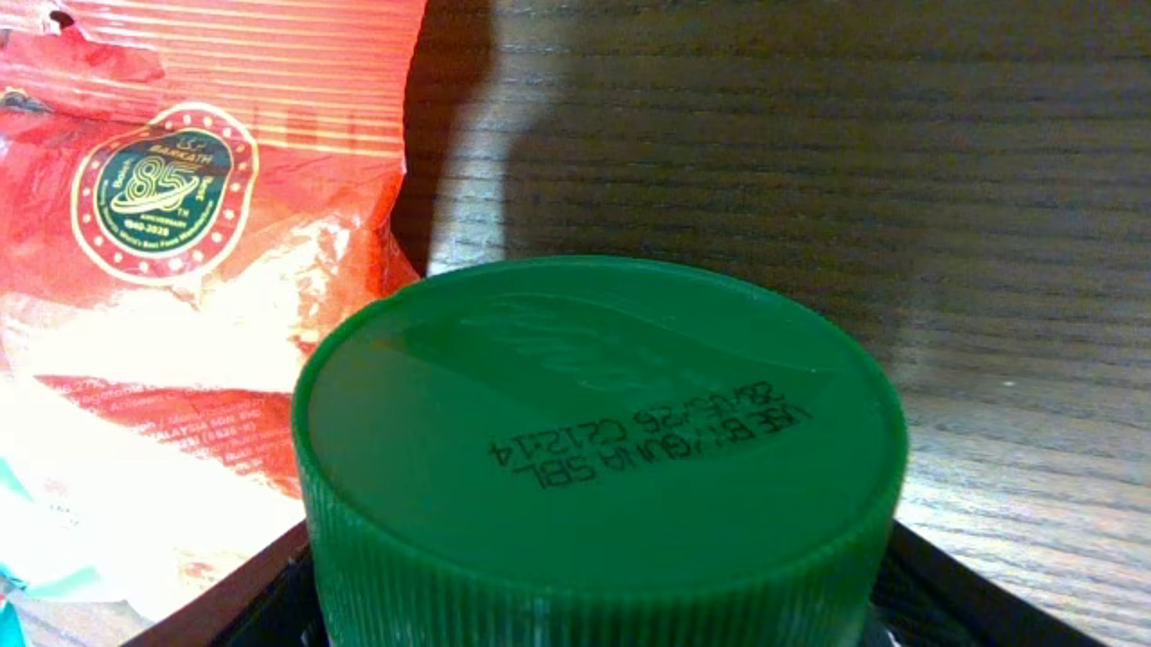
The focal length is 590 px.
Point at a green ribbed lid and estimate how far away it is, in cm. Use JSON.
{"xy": [594, 432], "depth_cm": 6.2}
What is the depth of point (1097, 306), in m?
0.08
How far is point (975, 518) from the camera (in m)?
0.10
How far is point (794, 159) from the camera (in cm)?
8.3
